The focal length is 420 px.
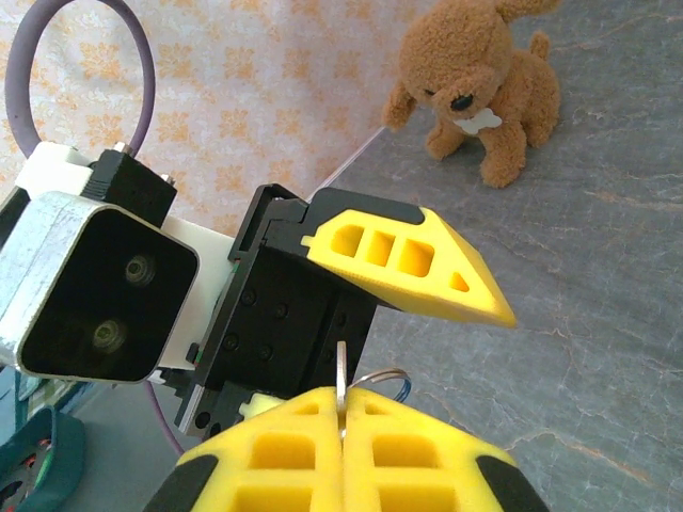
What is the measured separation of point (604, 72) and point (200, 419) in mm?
623

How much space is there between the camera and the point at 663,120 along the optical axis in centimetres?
45.7

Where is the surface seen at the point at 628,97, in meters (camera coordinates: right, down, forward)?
(0.339, -0.186, 0.496)

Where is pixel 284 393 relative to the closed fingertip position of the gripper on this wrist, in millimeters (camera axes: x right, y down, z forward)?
(-24, 19, 66)

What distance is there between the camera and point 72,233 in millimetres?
98

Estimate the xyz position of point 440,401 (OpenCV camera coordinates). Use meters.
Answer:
(0.096, 0.152, 0.425)

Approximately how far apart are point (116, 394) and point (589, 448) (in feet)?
2.37

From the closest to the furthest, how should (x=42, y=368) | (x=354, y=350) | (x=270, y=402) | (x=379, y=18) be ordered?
1. (x=42, y=368)
2. (x=270, y=402)
3. (x=354, y=350)
4. (x=379, y=18)

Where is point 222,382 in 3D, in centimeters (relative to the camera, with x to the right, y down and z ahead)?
(-4.2, 4.5, 14.2)

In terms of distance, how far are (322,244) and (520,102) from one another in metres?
0.44

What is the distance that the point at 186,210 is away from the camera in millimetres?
723

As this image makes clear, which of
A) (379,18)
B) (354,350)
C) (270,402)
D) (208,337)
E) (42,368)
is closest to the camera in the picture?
(42,368)

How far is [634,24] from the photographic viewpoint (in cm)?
55.2

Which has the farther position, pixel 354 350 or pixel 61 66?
pixel 61 66

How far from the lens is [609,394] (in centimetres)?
35.1

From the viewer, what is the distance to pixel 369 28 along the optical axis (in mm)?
708

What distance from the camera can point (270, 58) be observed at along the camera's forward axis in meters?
0.66

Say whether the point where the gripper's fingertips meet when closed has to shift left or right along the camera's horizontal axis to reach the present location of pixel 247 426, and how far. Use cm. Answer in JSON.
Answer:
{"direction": "left", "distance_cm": 1.8}

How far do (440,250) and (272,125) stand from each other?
654 mm

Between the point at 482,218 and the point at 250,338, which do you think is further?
the point at 482,218

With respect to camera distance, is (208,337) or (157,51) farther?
(157,51)

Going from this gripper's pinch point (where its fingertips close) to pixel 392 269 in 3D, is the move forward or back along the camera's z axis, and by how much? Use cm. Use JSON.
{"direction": "forward", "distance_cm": 3.1}

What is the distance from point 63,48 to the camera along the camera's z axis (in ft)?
1.76

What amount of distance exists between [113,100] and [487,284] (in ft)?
2.11

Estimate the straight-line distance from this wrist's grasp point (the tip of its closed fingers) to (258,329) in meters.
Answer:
0.07

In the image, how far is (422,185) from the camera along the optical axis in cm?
60.4

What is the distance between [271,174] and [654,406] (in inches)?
25.05
